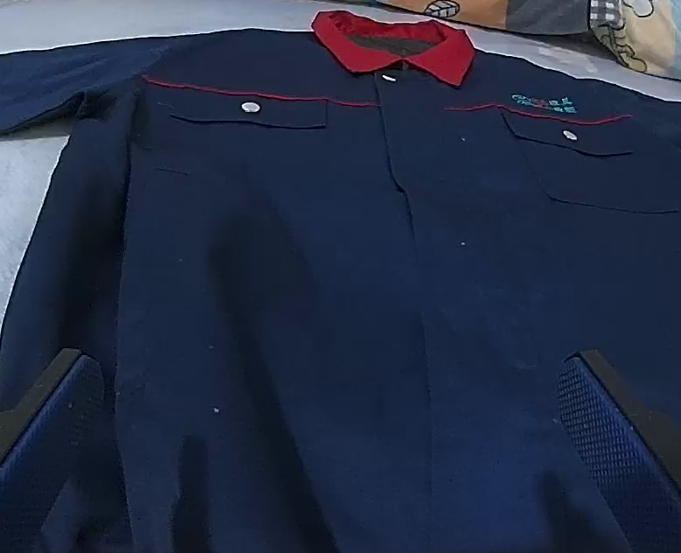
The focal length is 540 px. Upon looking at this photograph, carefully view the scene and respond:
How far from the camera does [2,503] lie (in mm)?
67

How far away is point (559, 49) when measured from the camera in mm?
694

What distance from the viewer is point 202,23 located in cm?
59.9

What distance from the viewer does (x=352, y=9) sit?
2.267ft

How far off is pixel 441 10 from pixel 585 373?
720 mm

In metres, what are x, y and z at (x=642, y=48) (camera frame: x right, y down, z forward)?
(0.459, -0.325, 0.663)

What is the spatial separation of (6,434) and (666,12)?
2.995 ft

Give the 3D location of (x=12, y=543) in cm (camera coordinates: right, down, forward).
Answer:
(-5.2, 4.6, 6.7)

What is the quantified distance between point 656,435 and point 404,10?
0.761 metres

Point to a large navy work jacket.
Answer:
(381,312)

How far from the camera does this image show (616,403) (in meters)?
0.089

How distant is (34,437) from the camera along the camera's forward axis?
0.264ft

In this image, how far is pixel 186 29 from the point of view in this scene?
582mm

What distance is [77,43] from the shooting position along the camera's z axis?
20.68 inches

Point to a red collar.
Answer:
(394, 45)
